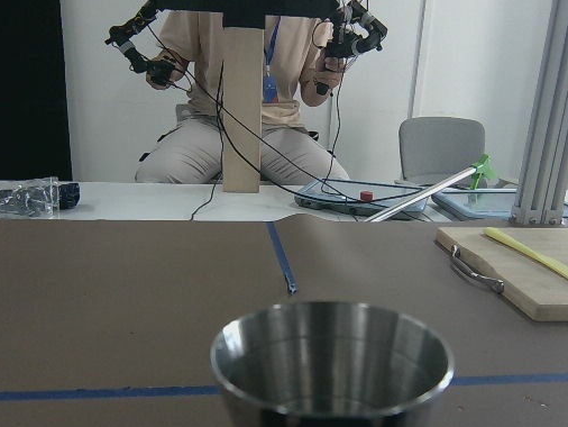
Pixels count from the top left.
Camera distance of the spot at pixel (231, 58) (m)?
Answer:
1.260 metres
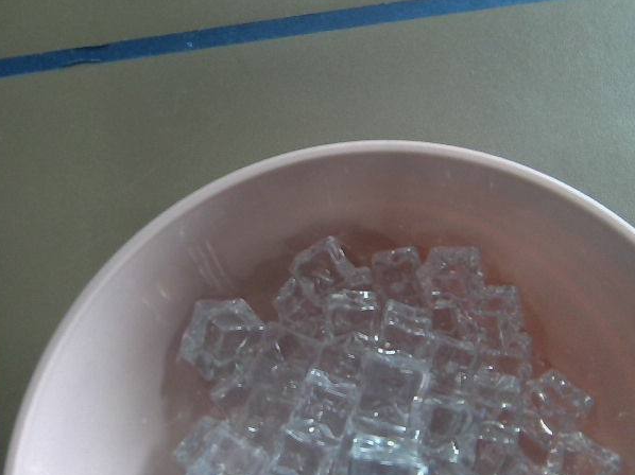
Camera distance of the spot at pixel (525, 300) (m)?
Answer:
0.185 metres
